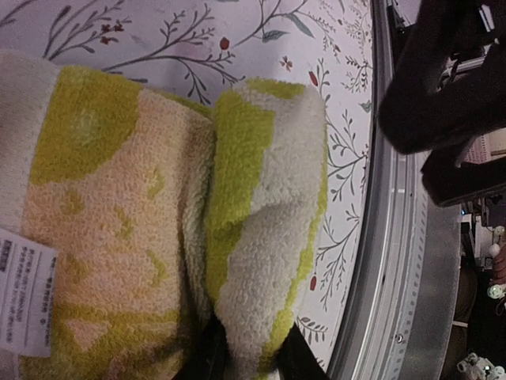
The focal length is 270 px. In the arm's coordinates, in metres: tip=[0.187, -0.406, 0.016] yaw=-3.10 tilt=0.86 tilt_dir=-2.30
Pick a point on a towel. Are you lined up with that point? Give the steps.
Towel: pixel (178, 207)
Going straight down, the gripper lands at: (227, 311)
Offset right in the picture ≈ -0.028 m
Offset up in the picture ≈ 0.043 m
Picture right, in the arm's axes = (cos(yaw), sin(yaw)) = (cos(-3.10), sin(-3.10)) = (-0.999, -0.042)
Picture up, in the arm's axes = (-sin(yaw), cos(yaw)) = (0.042, -0.999)
Move = offset right × picture right + offset up × picture up = -0.028 × (-0.999, -0.042) + 0.043 × (0.042, -0.999) = (0.030, -0.042) m
New position = tip + move = (0.187, -0.406) + (0.030, -0.042) = (0.217, -0.448) m
Length of the move = √(0.030² + (-0.042)²) = 0.052 m
Lined up (within 0.02 m)? 0.052 ≥ 0.02, so no
